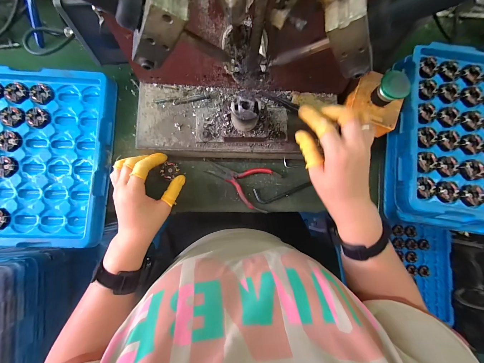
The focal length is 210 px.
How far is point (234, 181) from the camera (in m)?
0.339
